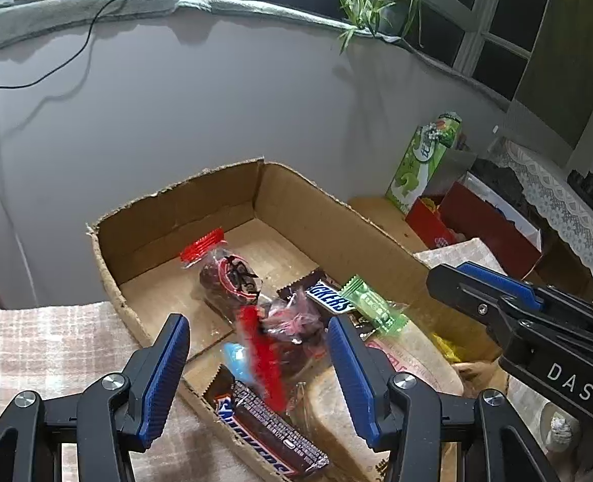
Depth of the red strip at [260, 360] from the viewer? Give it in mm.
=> 144 millimetres.
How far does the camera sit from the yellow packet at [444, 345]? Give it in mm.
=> 207 millimetres.
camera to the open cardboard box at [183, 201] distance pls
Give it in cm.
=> 22.0 centimetres.
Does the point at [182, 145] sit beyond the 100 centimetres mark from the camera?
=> No.
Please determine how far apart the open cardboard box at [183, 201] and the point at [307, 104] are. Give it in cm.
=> 46.9 centimetres.
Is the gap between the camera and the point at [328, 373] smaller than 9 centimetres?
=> No.
